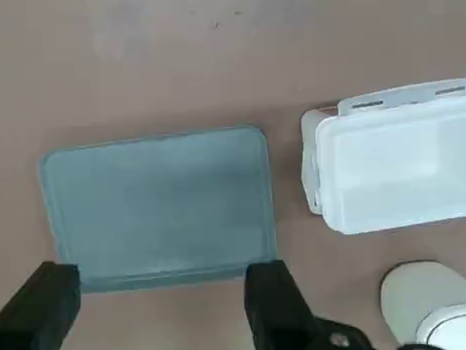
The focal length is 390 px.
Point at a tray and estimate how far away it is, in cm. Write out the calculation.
Location: (163, 209)
Edge pixels: (51, 225), (271, 198)
Size in the image = √((271 - 51)² + (225 - 198)²) = 222 px
Actual size ≈ 35.3 cm
Depth = focal length · actual size / size in the image = 390 · 35.3 / 222 = 62.0 cm
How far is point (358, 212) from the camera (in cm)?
52.1
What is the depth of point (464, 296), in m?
0.53
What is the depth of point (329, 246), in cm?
63.1
